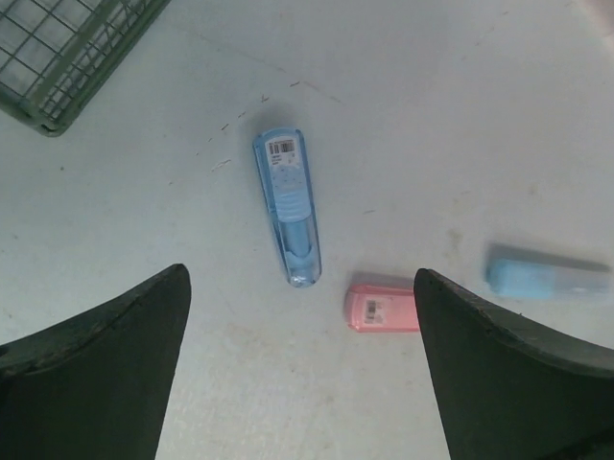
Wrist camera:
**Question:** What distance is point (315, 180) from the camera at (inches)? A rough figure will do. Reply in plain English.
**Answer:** Along the camera's viewing axis, point (315, 180) is 9 in out.

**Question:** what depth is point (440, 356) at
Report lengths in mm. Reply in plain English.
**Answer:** Point (440, 356) sits 121 mm from the camera.

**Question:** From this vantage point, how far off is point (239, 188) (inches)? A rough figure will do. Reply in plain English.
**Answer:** In this image, the depth of point (239, 188) is roughly 9 in.

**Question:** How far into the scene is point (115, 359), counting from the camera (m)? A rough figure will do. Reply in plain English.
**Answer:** The depth of point (115, 359) is 0.09 m.

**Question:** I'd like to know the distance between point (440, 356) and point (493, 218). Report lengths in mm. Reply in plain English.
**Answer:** The distance of point (440, 356) from point (493, 218) is about 179 mm.

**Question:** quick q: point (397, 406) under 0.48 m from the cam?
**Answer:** yep

